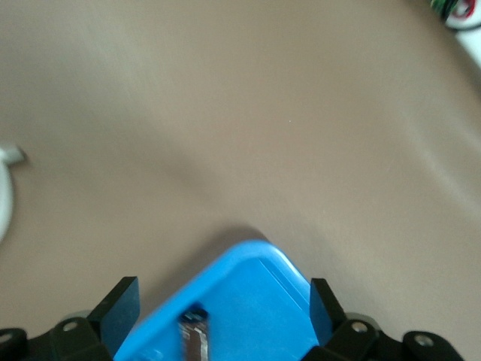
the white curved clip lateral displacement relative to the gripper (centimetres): 19.3 left
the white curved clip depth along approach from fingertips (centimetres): 9.6
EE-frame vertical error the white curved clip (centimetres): 8.0 up
